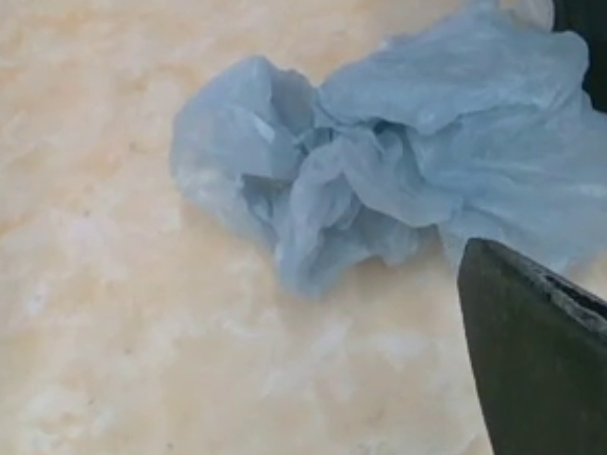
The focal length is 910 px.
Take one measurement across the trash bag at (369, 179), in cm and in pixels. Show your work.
True span ≈ 16.0 cm
Edge pixels: (237, 231), (585, 95)
Span in the image = √((585 - 237)² + (231 - 95)²) = 374 px
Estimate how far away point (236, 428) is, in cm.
39.9
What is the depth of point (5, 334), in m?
0.470
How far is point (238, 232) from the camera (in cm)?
41.7
